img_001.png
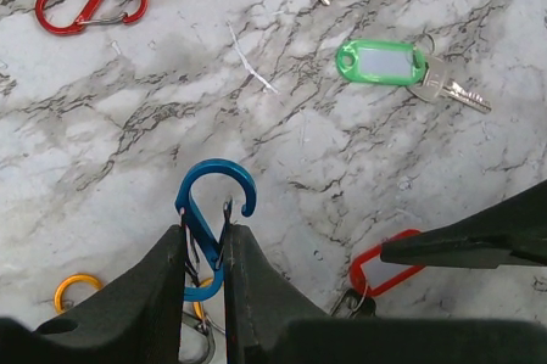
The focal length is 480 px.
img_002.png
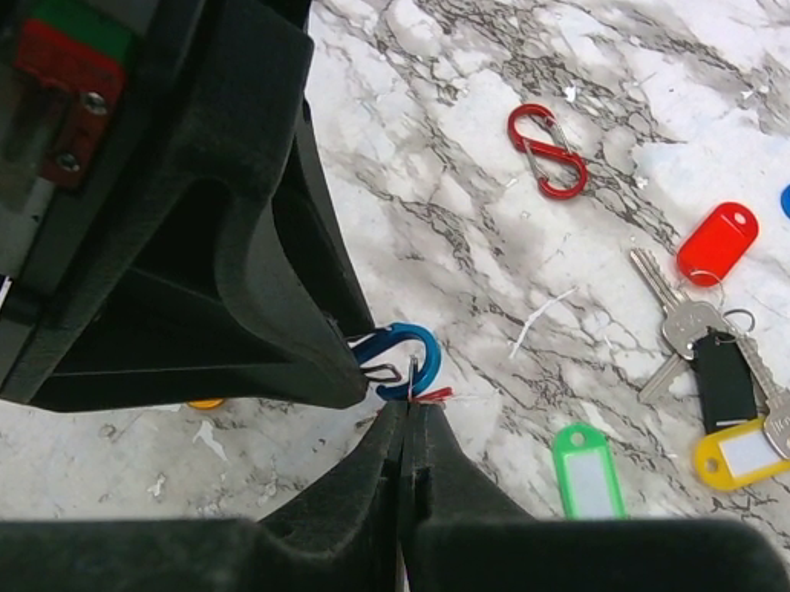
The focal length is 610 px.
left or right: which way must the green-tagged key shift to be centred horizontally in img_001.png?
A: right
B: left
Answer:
B: left
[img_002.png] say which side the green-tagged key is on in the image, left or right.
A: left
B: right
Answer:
B: right
